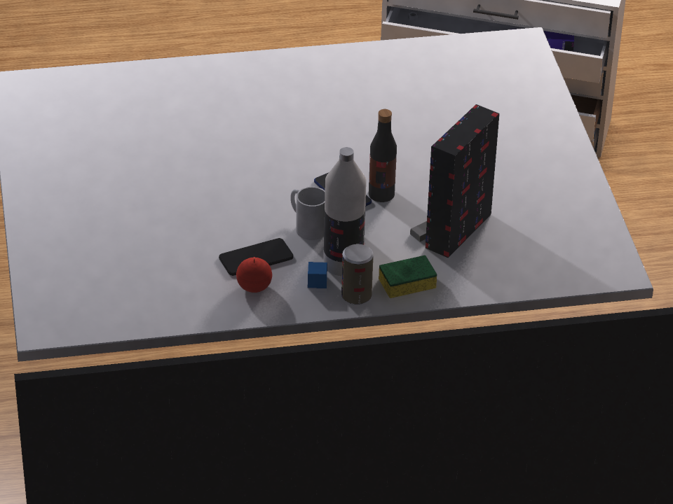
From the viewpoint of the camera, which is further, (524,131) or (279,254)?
(524,131)

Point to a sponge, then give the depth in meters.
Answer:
(407, 276), 4.913 meters

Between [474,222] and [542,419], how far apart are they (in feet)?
1.945

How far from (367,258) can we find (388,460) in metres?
0.448

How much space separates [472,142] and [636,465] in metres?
0.775

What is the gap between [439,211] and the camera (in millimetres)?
4962

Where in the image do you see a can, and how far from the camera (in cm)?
(357, 274), 483.9 cm

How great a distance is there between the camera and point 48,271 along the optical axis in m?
4.962

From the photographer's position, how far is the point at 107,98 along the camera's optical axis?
545.7 centimetres

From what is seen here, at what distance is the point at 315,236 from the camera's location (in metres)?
5.059

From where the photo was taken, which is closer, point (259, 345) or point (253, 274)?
point (253, 274)

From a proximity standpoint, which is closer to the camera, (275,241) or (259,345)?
(275,241)

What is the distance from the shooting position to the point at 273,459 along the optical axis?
15.109 ft

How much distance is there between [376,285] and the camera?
495.1 centimetres

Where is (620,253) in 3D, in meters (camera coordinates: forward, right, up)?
(5.050, 0.632, -0.004)

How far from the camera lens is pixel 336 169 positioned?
15.823 feet

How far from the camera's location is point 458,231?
5020 mm

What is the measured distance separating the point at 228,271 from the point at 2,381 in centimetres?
125.2

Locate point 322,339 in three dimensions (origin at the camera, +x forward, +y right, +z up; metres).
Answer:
(6.145, -0.039, -0.238)
